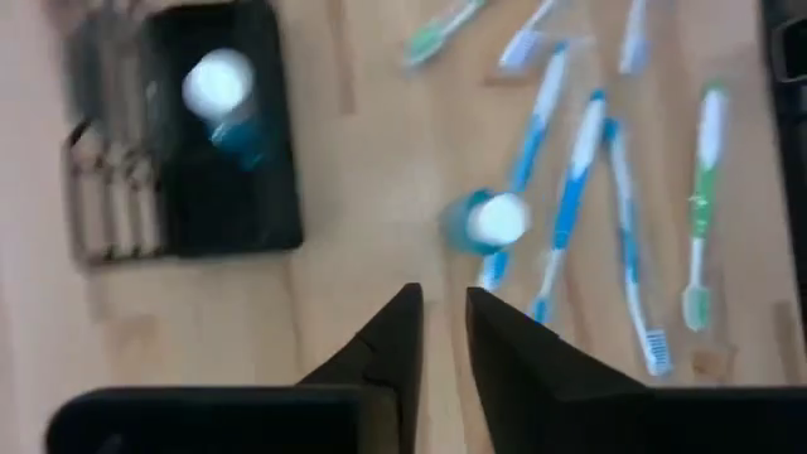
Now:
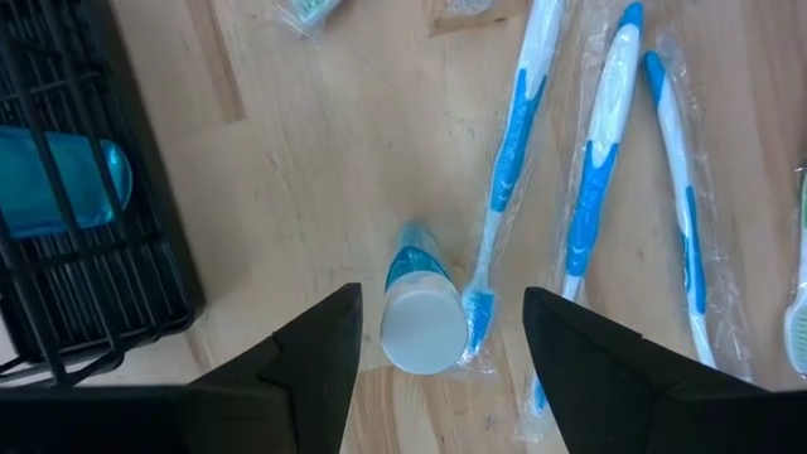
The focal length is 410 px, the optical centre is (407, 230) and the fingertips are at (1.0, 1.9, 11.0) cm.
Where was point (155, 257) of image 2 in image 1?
[283, 195]
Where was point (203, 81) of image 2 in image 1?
[332, 85]
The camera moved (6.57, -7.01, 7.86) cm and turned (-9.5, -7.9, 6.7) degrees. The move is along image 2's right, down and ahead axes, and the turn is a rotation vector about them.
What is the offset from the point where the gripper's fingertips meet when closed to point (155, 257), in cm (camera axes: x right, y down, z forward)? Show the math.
In image 1: (283, 195)
Lens distortion: small
Without the rotation = (283, 195) rotated by (9.5, 7.9, -6.7) degrees = (333, 139)
Parallax in x = 333 - 155 = 178 px
Pixels from centre = 333 - 407 = -74 px
Depth = (focal length · move right - pixels from centre · move ahead) / parallax = (410 · 6.57 - (-74) · 7.86) / 178 = (2693.7 - (-581.64)) / 178 = 3275.34 / 178 = 18.4 cm
Right of the camera = (x - centre x) · depth / focal length = (155 - 407) · 18.4 / 410 = -11.3 cm
Down from the camera = (y - centre y) · depth / focal length = (257 - 230) · 18.4 / 410 = 1.2 cm
From the fingertips = (right, down, depth) - fingertips = (-11.3, 1.2, 18.4) - (1.0, 1.9, 11.0) = (-12.3, -0.7, 7.4) cm
If I closed now, would that point be between the fingertips? no
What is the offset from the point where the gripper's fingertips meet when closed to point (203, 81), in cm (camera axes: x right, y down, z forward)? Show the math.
In image 1: (332, 85)
Lens distortion: small
Without the rotation = (332, 85) rotated by (9.5, 7.9, -6.7) degrees = (365, 14)
Parallax in x = 365 - 203 = 162 px
Pixels from centre = 365 - 407 = -42 px
Depth = (focal length · move right - pixels from centre · move ahead) / parallax = (410 · 6.57 - (-42) · 7.86) / 162 = (2693.7 - (-330.12)) / 162 = 3023.82 / 162 = 18.7 cm
Right of the camera = (x - centre x) · depth / focal length = (203 - 407) · 18.7 / 410 = -9.3 cm
Down from the camera = (y - centre y) · depth / focal length = (81 - 230) · 18.7 / 410 = -6.8 cm
From the fingertips = (right, down, depth) - fingertips = (-9.3, -6.8, 18.7) - (1.0, 1.9, 11.0) = (-10.3, -8.7, 7.7) cm
If I closed now, would that point be between the fingertips? no
